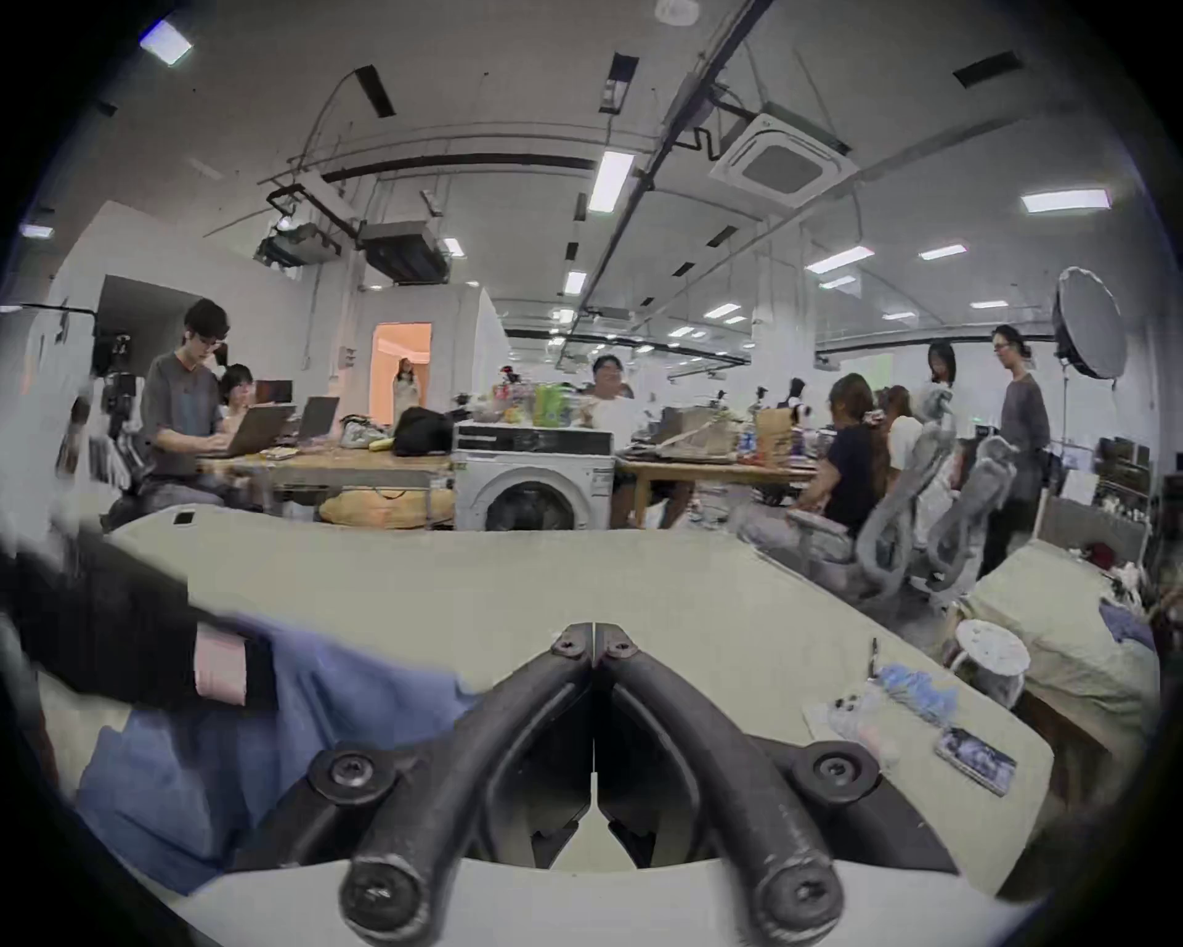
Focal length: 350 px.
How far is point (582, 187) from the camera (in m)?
4.938
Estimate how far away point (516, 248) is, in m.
6.836
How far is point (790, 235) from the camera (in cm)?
508.8
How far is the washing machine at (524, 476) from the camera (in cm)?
127.5
